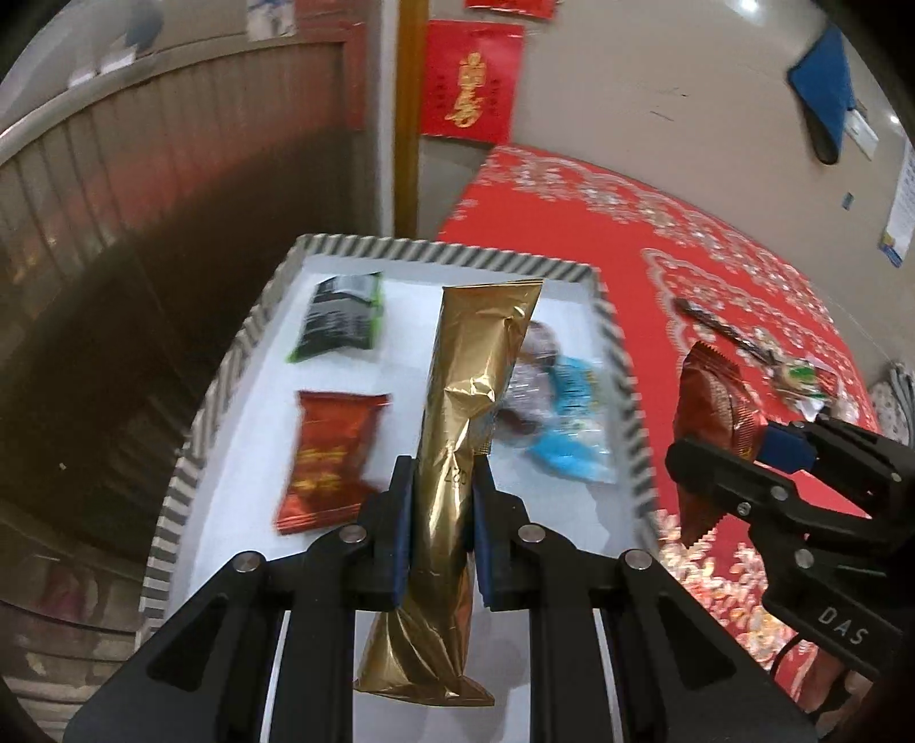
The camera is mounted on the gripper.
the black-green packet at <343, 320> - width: 1.9 inches
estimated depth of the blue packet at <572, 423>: 6.8 inches
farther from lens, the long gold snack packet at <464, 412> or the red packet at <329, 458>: the red packet
